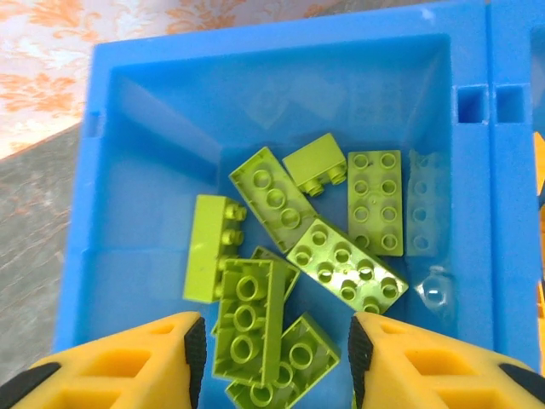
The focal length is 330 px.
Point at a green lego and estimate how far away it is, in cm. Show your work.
Pixel: (375, 209)
Opposite edges: (348, 204), (401, 203)
Apparent size = √((401 − 348)² + (204 − 203)²) = 53 px
True size ≈ 3.1 cm
Depth = focal length × true size / apparent size = 330 × 3.1 / 53 = 19.3 cm
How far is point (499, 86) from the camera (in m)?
0.101
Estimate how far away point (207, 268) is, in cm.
19.6
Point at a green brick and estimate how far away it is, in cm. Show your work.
Pixel: (216, 234)
Opposite edges: (208, 302), (222, 196)
Apparent size = √((222 − 208)² + (302 − 196)²) = 107 px
True size ≈ 6.3 cm
Depth = focal length × true size / apparent size = 330 × 6.3 / 107 = 19.4 cm
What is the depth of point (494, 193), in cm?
9.8
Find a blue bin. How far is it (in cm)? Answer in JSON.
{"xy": [182, 106], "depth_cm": 17.1}
